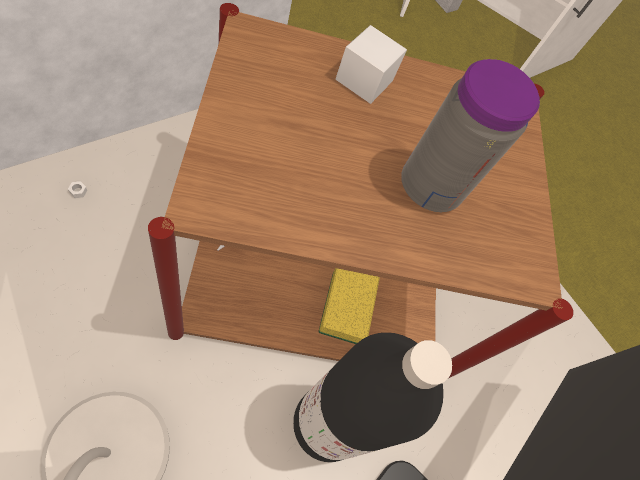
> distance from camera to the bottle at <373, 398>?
37.4 cm
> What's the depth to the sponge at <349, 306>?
64.3 cm
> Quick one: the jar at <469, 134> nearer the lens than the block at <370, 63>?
yes
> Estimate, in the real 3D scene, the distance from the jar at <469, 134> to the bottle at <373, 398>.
20.4 cm
